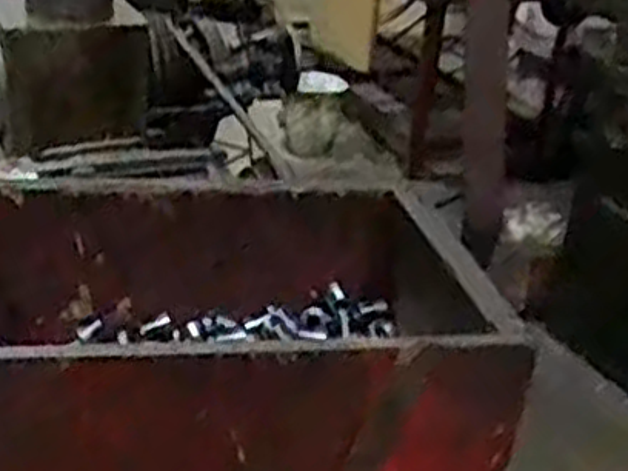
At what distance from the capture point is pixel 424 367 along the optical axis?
615 millimetres

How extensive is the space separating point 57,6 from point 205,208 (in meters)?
0.59

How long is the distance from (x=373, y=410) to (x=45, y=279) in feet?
0.95

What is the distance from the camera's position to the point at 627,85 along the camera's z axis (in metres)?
2.23

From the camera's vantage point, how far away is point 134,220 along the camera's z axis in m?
0.78

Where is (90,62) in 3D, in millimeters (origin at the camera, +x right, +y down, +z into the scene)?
(-260, -200, 1247)

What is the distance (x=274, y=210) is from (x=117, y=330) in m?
0.15

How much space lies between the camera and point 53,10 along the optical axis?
4.152 ft

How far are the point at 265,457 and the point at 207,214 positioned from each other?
0.22m

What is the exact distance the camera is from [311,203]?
0.80 meters

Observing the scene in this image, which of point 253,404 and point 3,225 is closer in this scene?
point 253,404

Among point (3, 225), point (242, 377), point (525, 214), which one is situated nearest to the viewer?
point (242, 377)

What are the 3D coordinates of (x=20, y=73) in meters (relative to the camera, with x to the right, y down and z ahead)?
(-0.344, -0.190, 1.256)

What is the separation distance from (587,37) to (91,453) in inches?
93.10

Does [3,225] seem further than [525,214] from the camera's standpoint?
No

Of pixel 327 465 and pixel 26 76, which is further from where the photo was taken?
pixel 26 76

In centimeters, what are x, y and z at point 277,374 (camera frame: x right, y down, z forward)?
(-2.0, 7.9, 59.8)

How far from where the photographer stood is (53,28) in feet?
4.03

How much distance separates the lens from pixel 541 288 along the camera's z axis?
112.45 inches

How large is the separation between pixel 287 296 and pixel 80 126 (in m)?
0.54

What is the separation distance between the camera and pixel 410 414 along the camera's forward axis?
635 millimetres

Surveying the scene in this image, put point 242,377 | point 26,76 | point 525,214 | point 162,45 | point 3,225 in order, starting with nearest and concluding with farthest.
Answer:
1. point 242,377
2. point 3,225
3. point 26,76
4. point 162,45
5. point 525,214

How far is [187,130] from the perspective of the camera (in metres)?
1.40
